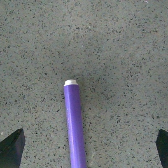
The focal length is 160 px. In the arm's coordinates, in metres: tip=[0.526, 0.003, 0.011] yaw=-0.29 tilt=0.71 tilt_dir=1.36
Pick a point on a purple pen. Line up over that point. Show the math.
Purple pen: at (75, 133)
Going straight down, the gripper lands at: (86, 134)
Gap right in the picture: about -0.010 m
Gap up in the picture: about 0.000 m
Picture right, in the arm's axes = (cos(yaw), sin(yaw)) = (cos(-0.29), sin(-0.29)) = (0.958, -0.286)
Picture up, in the arm's axes = (-sin(yaw), cos(yaw)) = (0.286, 0.958)
Move = gap right * picture right + gap up * picture up = -0.010 * (0.958, -0.286) + 0.000 * (0.286, 0.958) = (-0.010, 0.003) m
Goal = tip + move = (0.526, 0.003) + (-0.010, 0.003) = (0.516, 0.006) m
Length of the move = sqrt((-0.010)^2 + 0.003^2) = 0.010 m
Lined up already (within 0.02 m)? 0.010 < 0.02, so yes
